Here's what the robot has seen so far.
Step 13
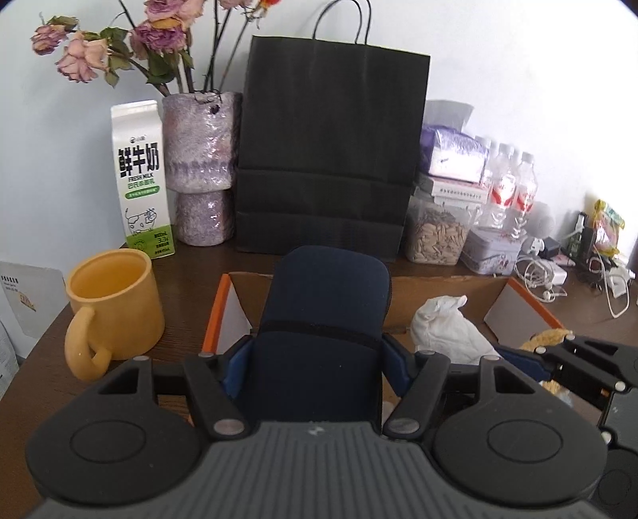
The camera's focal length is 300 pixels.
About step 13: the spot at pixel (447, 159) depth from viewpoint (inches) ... 14.7
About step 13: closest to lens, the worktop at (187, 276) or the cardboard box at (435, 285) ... cardboard box
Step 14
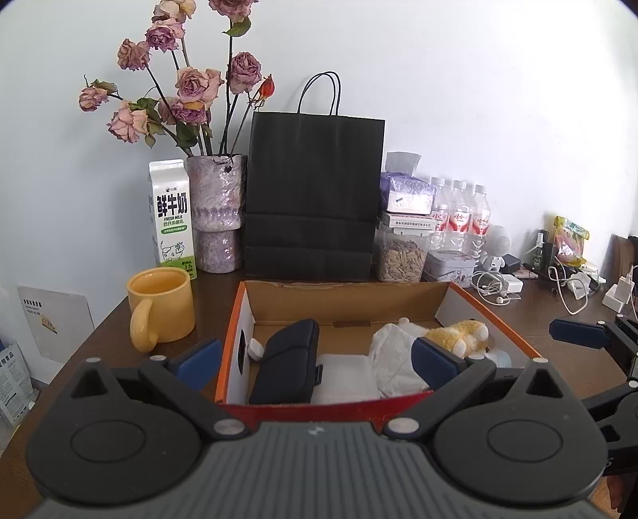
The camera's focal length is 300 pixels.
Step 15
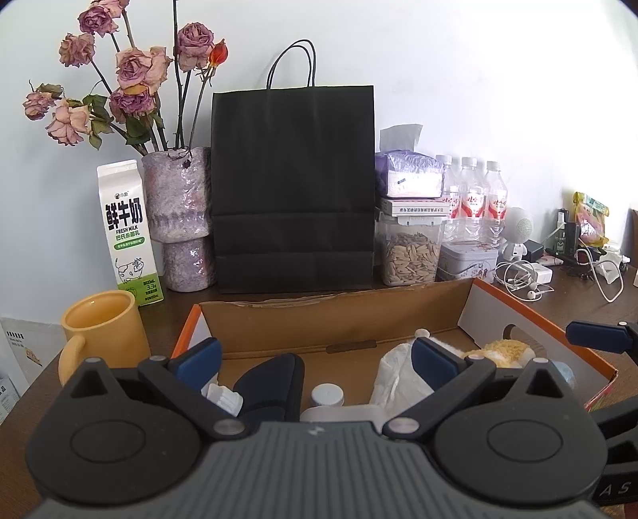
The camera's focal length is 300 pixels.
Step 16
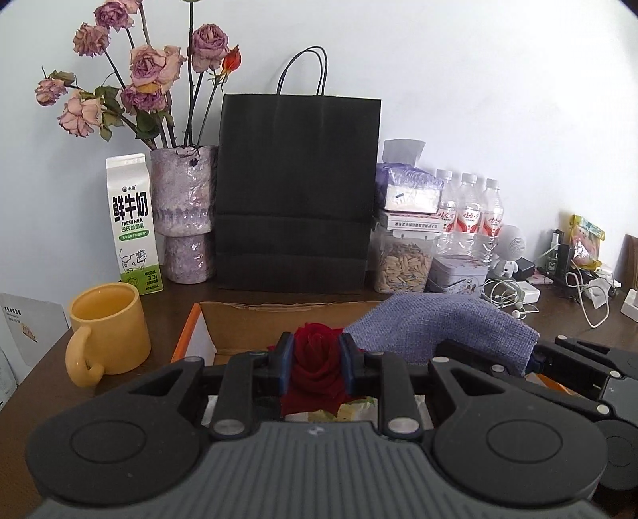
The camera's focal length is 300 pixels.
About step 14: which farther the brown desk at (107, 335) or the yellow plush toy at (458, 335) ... brown desk
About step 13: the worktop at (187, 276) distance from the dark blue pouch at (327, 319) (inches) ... 12.2
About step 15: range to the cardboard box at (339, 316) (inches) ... 12.5
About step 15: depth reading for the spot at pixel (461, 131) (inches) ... 20.7
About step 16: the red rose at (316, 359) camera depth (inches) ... 5.2
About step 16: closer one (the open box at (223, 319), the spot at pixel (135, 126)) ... open box at (223, 319)
